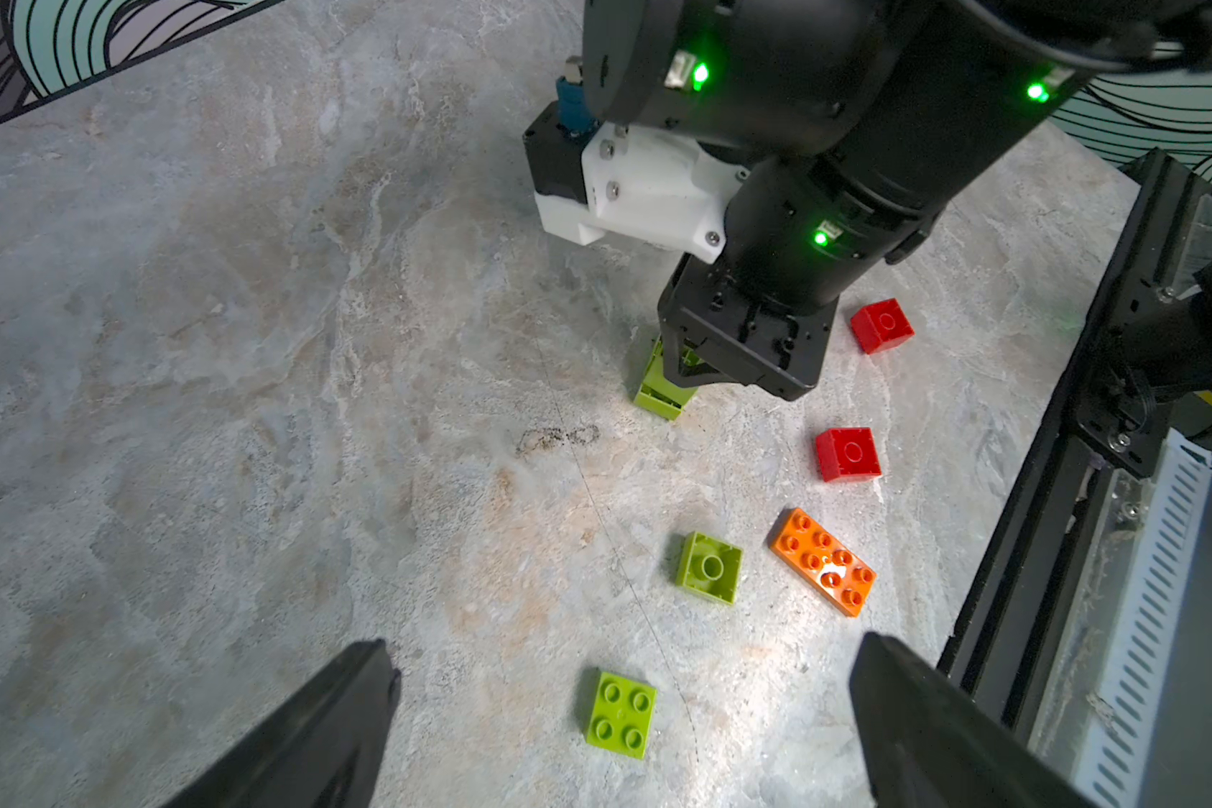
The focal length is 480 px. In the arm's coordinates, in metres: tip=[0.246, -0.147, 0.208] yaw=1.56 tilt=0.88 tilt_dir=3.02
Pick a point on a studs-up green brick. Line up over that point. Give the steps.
Studs-up green brick: at (622, 713)
Going straight down, the gripper lands at: (574, 622)
Gap right in the picture ≈ 0.027 m
Gap up in the picture ≈ -0.043 m
Picture right, in the arm's axes = (cos(yaw), sin(yaw)) = (cos(1.56), sin(1.56)) = (0.011, 1.000)
Picture up, in the arm's axes = (-sin(yaw), cos(yaw)) = (-1.000, 0.011)
Move = gap right × picture right + gap up × picture up = 0.027 × (0.011, 1.000) + (-0.043) × (-1.000, 0.011) = (0.043, 0.027) m
Target = tip + move = (0.246, -0.147) + (0.043, 0.027) = (0.289, -0.120) m
Distance to move = √(0.043² + 0.027²) = 0.051 m
Lined up before the move (within 0.02 m)? 0.051 ≥ 0.02, so no
